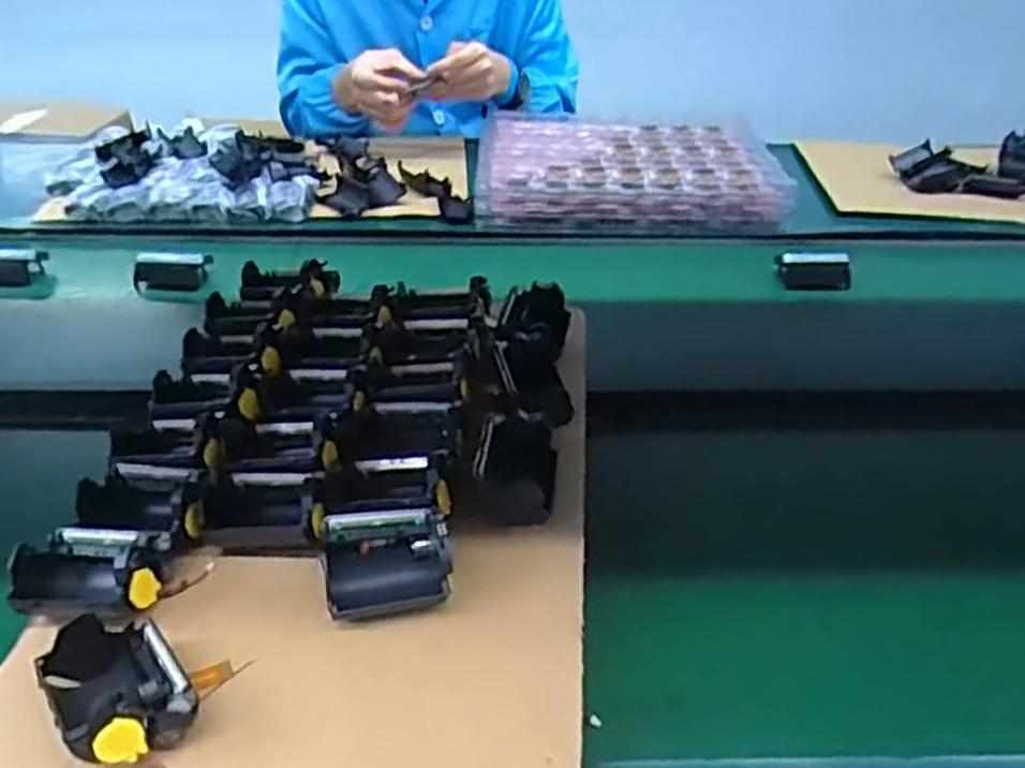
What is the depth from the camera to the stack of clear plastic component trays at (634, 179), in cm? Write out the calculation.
Edges: (477, 169), (796, 183)
Physical size across the line of sight ≈ 41.6 cm
Size in the image = sqrt((796 - 477)^2 + (183 - 169)^2) = 319 px
Focal length ≈ 840 px
Distance from the camera = focal length * physical size / size in the image = 840 * 41.6 / 319 = 109.5 cm
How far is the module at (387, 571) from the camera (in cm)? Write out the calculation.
Edges: (322, 564), (452, 564)
Physical size across the line of sight ≈ 7.2 cm
Size in the image = 452 - 322 = 130 px
Distance from the camera = focal length * physical size / size in the image = 840 * 7.2 / 130 = 46.5 cm
